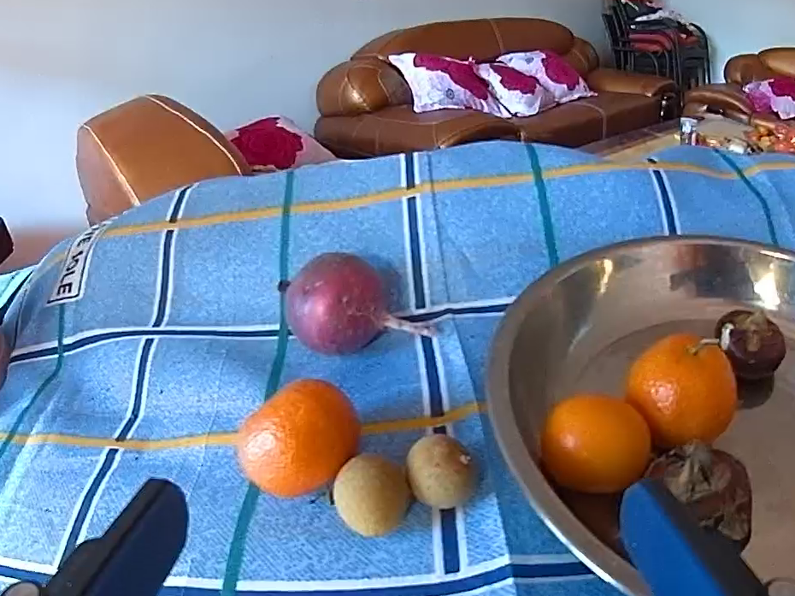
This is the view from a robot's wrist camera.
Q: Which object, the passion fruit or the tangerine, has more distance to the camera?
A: The passion fruit is the more distant one.
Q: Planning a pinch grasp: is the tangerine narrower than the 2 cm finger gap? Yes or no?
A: no
